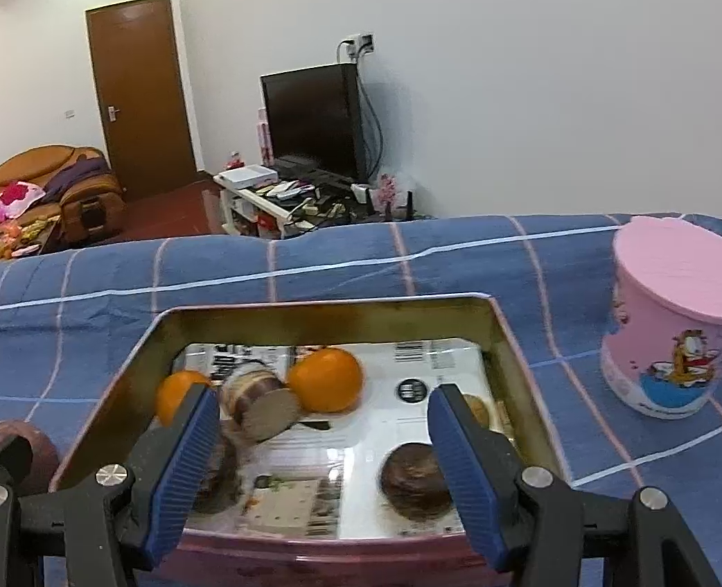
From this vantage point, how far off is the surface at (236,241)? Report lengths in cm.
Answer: The depth is 30 centimeters.
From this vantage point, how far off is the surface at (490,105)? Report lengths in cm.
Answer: The depth is 109 centimeters.
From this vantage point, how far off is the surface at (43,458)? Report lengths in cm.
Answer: The depth is 16 centimeters.
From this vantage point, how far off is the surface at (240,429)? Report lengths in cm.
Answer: The depth is 21 centimeters.
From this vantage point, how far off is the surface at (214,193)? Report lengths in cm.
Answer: The depth is 365 centimeters.
